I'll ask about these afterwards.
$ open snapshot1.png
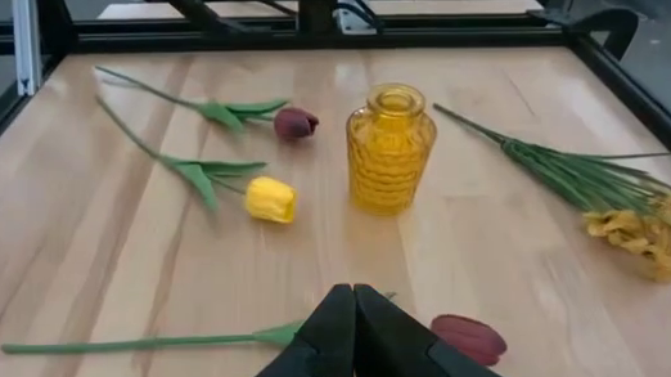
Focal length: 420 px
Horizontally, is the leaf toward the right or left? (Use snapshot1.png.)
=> left
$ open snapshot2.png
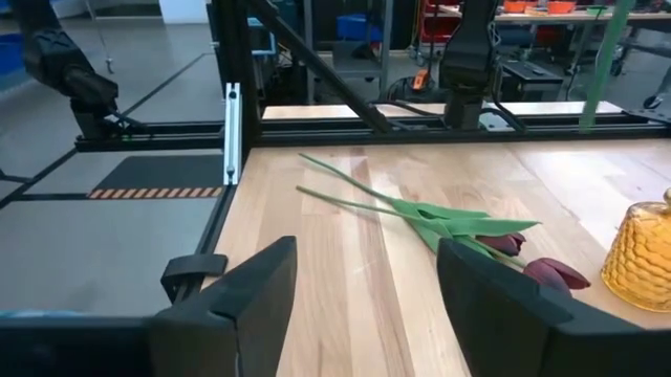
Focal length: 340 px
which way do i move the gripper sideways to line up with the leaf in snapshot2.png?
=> right
